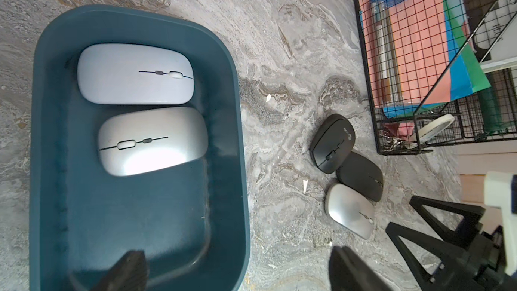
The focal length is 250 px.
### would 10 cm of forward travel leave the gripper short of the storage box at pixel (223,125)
Yep

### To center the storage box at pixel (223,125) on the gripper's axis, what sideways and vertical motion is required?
It's 1.6 cm left and 4.5 cm down in the gripper's frame.

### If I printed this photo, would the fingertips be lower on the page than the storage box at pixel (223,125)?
Yep.

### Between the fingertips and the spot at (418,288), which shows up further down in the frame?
In the frame, the spot at (418,288) appears further down.

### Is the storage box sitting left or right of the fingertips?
Looks like left.

